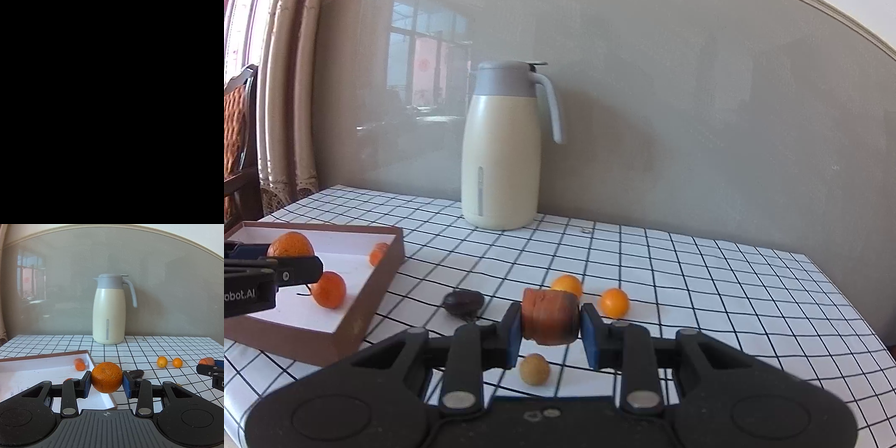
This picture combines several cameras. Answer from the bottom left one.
From the camera's point of view, is the spot at pixel (25, 328) or the cream jug at pixel (109, 310) farther away?
Answer: The spot at pixel (25, 328).
Judging by depth only, is the brown box at pixel (42, 356) nearer to the viewer than the mandarin at pixel (106, 377)? Return a boolean.
Answer: False
Taking the spot at pixel (42, 436) as the closer one, how much farther is the spot at pixel (107, 247), in meters?
Answer: 0.46 meters.
What's the range from the camera to the spot at pixel (32, 260), in meters?
Answer: 0.48 meters.
quick q: the spot at pixel (134, 314) under 0.34 meters from the cam? Return a boolean.
Answer: False
Range to the spot at pixel (14, 314), in meters?
Answer: 0.55 meters.
distance camera the spot at pixel (11, 297)
In meters, please.
Answer: 0.52 meters.
